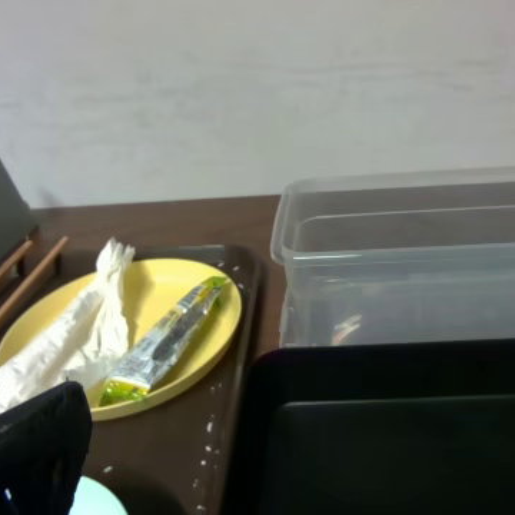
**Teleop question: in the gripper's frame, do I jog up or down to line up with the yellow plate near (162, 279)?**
down

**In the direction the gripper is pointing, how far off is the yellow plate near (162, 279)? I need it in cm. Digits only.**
30.3

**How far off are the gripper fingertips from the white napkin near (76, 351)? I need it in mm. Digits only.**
306

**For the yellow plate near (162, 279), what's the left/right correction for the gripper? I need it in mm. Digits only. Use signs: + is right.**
-139

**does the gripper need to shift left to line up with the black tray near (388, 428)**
no

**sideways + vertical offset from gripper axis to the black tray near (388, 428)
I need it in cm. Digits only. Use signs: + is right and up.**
[4.6, -14.2]

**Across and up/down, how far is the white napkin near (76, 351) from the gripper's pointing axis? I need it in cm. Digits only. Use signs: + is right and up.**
[-17.7, -13.6]

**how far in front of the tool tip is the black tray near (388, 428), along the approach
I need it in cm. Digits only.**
14.2

